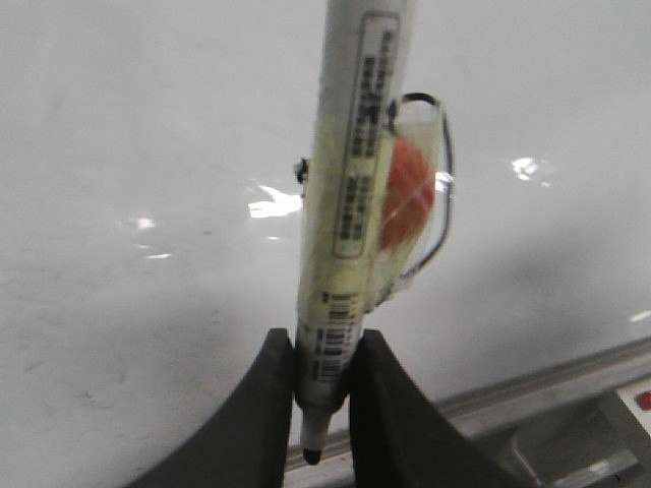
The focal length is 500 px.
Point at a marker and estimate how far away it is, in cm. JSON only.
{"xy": [367, 33], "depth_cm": 7.9}
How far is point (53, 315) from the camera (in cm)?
15.7
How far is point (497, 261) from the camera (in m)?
0.230
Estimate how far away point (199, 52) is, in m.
0.172
